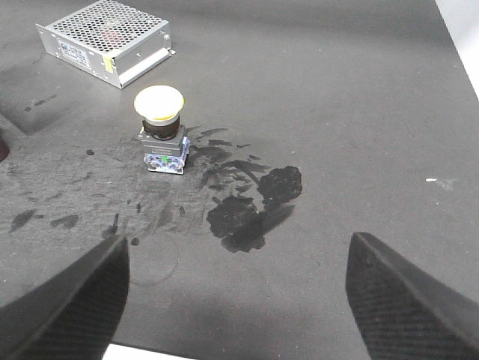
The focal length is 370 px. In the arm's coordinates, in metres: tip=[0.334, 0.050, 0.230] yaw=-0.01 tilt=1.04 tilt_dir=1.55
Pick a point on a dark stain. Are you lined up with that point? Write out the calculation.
Dark stain: at (69, 221)
Spot straight below the gripper: below the image
Gap right in the image ≈ -0.134 m
Gap up in the image ≈ 0.105 m
Image right, in the arm's axes = (cos(yaw), sin(yaw)) = (cos(-0.01), sin(-0.01)) = (1.000, -0.010)
Image up, in the arm's axes = (-sin(yaw), cos(yaw)) = (0.010, 1.000)
Move = gap right × image right + gap up × image up = -0.134 × (1.000, -0.010) + 0.105 × (0.010, 1.000) = (-0.133, 0.106) m
Goal = tip + move = (0.334, 0.050) + (-0.133, 0.106) = (0.201, 0.156) m
Distance to move = √((-0.133)² + 0.106²) = 0.170 m
Lined up (within 0.02 m)? 0.170 ≥ 0.02, so no
